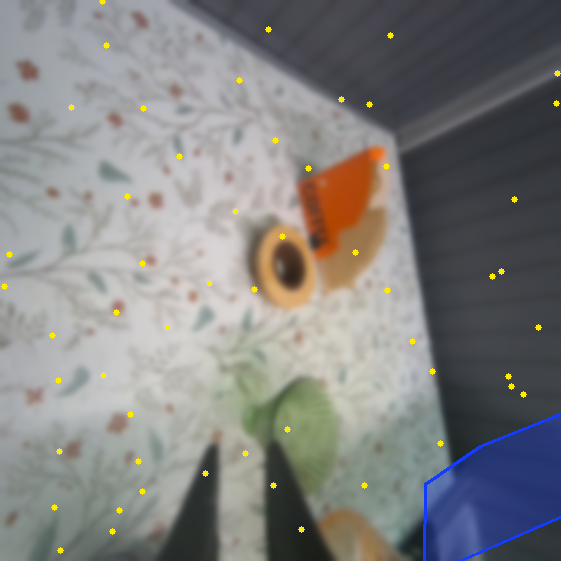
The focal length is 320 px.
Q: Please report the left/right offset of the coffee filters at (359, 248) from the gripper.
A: 16.2 cm to the right
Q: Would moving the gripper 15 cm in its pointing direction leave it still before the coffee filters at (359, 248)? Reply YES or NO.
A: YES
